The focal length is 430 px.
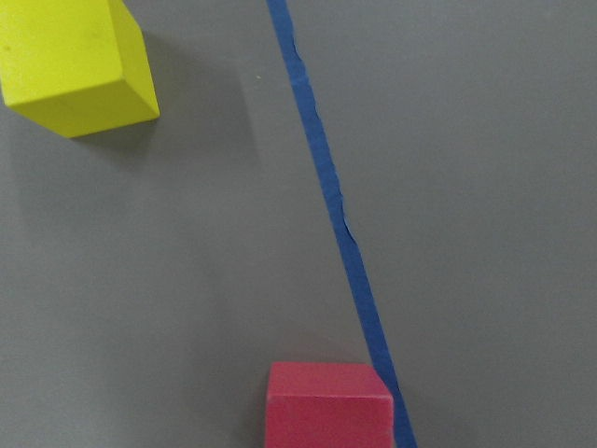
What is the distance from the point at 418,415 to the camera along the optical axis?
0.225 meters

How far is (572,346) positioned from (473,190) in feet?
0.320

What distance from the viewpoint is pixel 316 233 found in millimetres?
227

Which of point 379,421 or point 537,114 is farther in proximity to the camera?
point 537,114

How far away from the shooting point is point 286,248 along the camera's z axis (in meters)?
0.226

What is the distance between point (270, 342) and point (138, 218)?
9.4 cm

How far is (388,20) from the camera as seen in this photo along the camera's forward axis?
233 millimetres

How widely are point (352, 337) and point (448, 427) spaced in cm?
6.9

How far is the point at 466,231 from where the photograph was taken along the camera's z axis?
22.9 centimetres

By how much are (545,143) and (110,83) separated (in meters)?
0.217

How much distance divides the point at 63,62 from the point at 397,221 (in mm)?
170

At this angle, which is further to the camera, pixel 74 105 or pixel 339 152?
pixel 339 152

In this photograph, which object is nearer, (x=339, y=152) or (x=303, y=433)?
(x=303, y=433)

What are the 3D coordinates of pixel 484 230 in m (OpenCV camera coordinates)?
(0.099, 0.002, 0.230)

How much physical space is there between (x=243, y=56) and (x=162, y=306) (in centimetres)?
13.8

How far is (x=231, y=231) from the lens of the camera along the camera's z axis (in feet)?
0.742

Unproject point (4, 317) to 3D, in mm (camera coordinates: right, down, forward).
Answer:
(-151, 47, 221)

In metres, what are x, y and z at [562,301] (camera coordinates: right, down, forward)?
(0.140, 0.040, 0.229)

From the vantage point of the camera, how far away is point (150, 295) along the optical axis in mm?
224

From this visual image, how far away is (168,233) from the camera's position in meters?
0.225

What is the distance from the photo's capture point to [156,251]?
0.737ft
